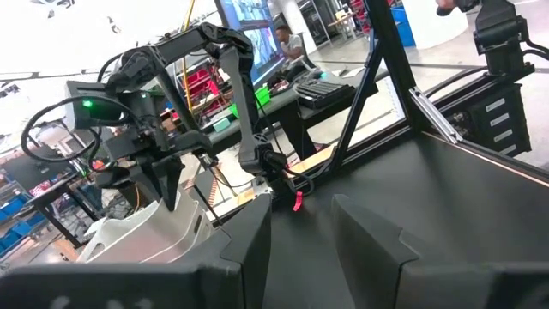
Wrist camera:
Camera-to-spot at (521, 69) range (cm)? Roughly is fine. Say it as you would aloud.

Sixty-four centimetres.

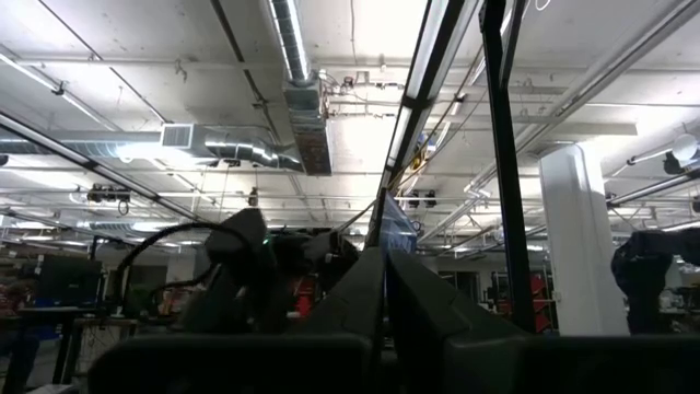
Camera-to-spot at (165, 135) range (cm)? Roughly is fine. Say it as you would aloud.

Three hundred forty-nine centimetres.

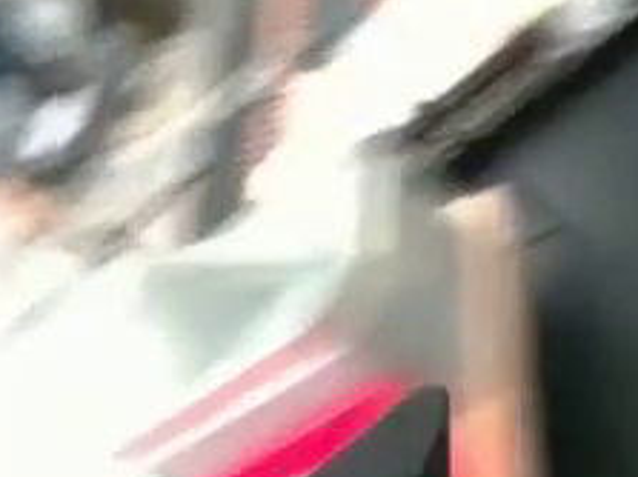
Camera-to-spot at (599, 384) range (cm)? Roughly is fine. Say it as you would aloud.

Thirty-nine centimetres.

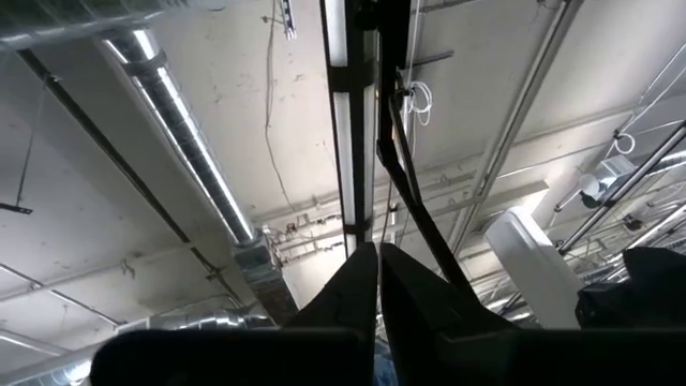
Camera-to-spot at (489, 224) range (cm)? Roughly is fine. Say it as you would aloud.

Four hundred nineteen centimetres.

